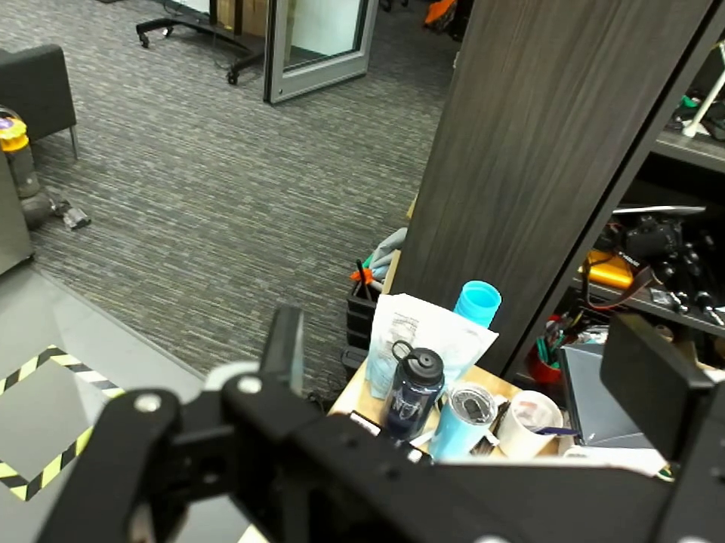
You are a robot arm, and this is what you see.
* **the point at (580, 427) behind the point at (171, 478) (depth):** 91.1 cm
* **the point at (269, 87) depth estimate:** 398.0 cm
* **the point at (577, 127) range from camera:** 110.8 cm
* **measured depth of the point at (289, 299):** 262.3 cm
